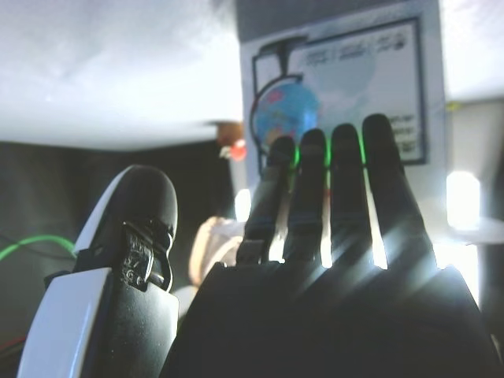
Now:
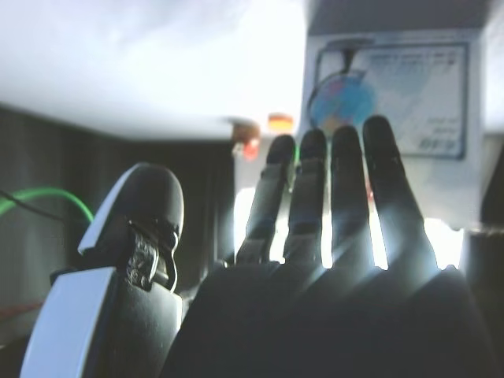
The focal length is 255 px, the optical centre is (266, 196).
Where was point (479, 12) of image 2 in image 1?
out of view
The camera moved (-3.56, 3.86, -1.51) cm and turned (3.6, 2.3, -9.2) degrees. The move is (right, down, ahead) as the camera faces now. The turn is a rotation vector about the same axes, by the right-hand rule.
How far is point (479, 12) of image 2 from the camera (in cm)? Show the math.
Match in image 1: out of view, so can't triangulate
Depth ≈ 18.5 cm
